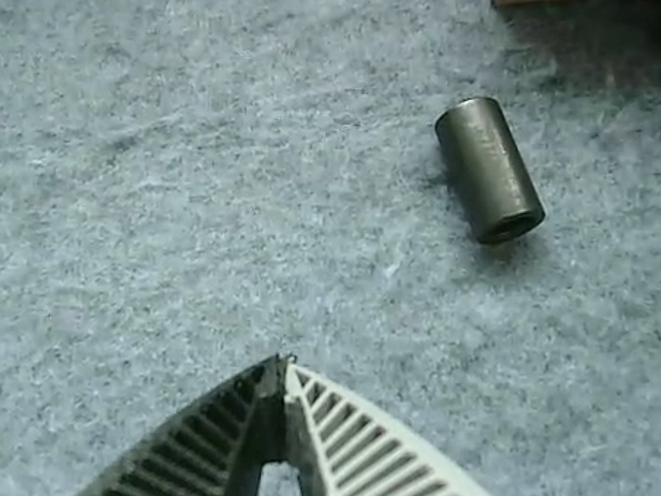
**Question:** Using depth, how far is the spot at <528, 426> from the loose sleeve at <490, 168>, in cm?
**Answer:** 6 centimetres

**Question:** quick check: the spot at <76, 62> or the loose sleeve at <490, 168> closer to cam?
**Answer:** the loose sleeve at <490, 168>

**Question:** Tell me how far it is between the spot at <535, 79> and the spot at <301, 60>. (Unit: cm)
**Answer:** 7 centimetres

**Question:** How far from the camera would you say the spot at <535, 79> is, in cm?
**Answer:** 19 centimetres

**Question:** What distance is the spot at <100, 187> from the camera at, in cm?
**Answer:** 19 centimetres

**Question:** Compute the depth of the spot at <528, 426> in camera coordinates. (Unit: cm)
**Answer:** 16 centimetres

